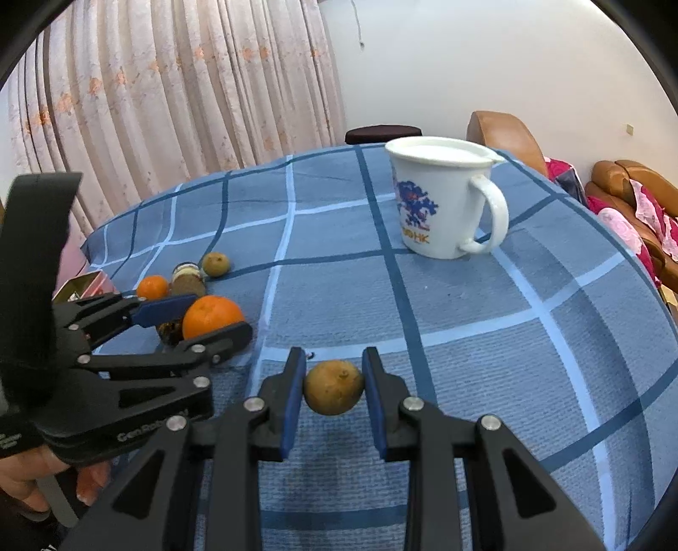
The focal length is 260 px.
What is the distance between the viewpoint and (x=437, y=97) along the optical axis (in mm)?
1649

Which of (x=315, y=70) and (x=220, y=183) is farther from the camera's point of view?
(x=315, y=70)

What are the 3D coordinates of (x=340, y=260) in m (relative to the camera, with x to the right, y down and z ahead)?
(0.009, -0.028, 0.239)

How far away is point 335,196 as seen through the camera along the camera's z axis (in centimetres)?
32.4

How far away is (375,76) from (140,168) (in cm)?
207.0

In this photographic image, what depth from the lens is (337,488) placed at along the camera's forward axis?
0.102 meters

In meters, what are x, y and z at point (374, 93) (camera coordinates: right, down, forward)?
(0.399, -1.814, 1.855)

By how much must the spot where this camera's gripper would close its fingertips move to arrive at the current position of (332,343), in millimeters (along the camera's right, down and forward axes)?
(0, -1, 43)

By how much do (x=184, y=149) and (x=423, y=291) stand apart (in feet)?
4.659

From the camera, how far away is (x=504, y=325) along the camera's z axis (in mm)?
152

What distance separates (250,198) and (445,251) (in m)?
0.277

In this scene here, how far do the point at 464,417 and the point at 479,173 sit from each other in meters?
0.167

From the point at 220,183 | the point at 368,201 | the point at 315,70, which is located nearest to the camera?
the point at 368,201

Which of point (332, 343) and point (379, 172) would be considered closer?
point (332, 343)

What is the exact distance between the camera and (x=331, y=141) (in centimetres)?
208.0

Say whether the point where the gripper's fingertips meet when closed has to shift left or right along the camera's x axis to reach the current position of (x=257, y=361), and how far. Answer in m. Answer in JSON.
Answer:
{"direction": "left", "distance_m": 0.050}

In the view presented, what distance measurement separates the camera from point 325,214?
1.010ft

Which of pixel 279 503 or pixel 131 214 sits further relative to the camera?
pixel 131 214

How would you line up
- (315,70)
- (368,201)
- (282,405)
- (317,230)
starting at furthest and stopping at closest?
1. (315,70)
2. (368,201)
3. (317,230)
4. (282,405)

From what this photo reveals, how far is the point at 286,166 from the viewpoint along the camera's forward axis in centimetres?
35.1

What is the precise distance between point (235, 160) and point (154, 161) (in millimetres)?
479

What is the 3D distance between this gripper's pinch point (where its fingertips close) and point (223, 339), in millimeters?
65

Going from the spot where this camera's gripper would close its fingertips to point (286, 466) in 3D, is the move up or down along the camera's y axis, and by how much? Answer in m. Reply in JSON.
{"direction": "down", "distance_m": 0.057}

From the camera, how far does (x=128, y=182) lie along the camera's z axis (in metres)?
0.823

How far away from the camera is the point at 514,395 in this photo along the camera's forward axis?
0.380 feet

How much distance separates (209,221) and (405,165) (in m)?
0.293

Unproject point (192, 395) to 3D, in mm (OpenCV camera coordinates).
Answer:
(-55, 42, 87)
